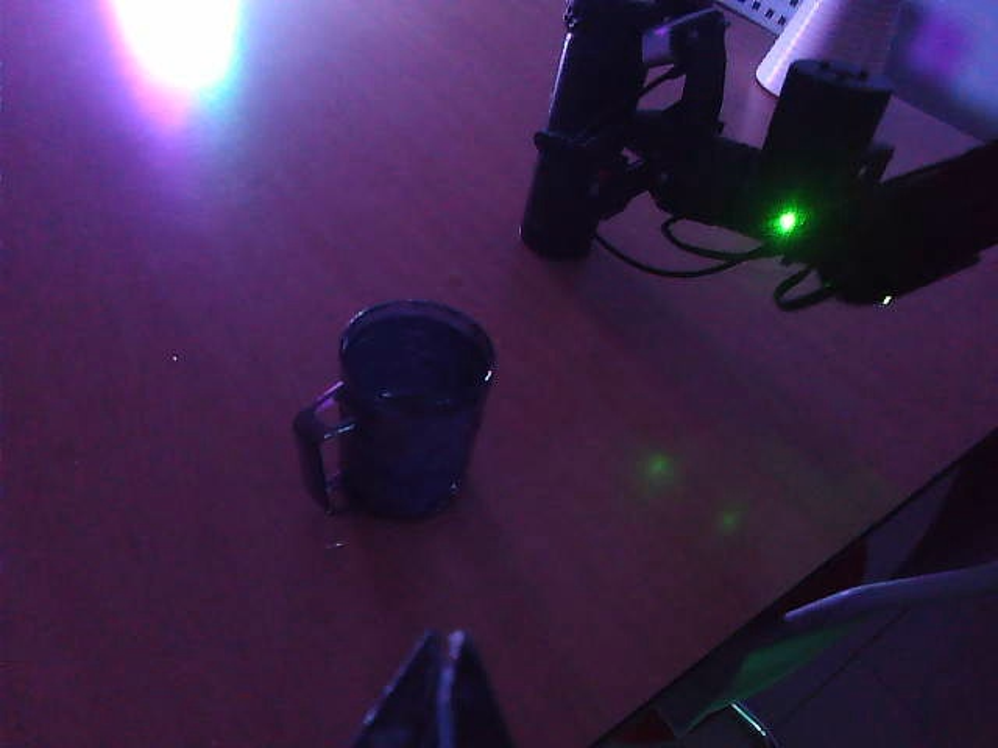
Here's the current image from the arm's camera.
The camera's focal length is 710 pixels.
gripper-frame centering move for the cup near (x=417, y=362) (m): left 0.04, down 0.10
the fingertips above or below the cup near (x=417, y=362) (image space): below
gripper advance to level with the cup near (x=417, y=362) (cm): 27
